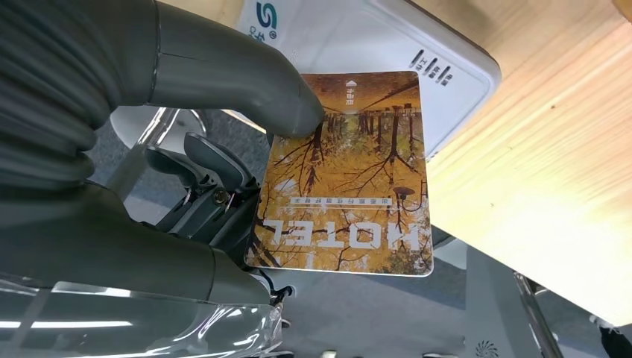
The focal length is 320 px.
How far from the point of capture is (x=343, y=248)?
10.5 cm

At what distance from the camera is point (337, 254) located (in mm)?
105

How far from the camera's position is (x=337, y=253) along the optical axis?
0.344ft
